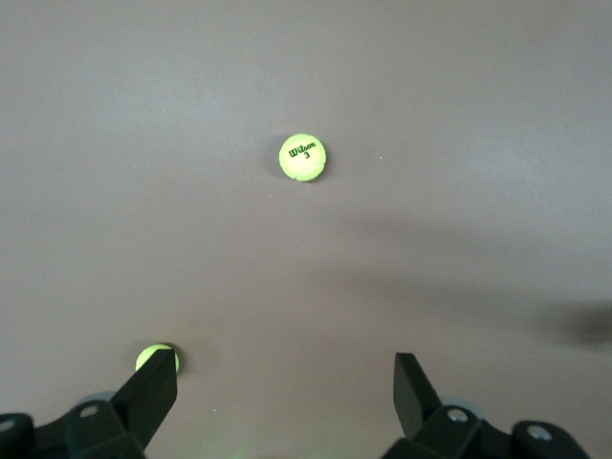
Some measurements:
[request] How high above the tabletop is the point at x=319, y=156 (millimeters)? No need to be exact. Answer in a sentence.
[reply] Relative to the tabletop, the height of the point at x=319, y=156 is 53 mm.
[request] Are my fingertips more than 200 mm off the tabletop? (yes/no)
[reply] Yes.
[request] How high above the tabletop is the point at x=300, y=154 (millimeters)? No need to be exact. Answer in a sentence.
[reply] Relative to the tabletop, the height of the point at x=300, y=154 is 62 mm.
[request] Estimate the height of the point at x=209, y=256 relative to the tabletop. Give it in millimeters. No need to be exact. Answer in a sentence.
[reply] The point at x=209, y=256 is 0 mm above the tabletop.
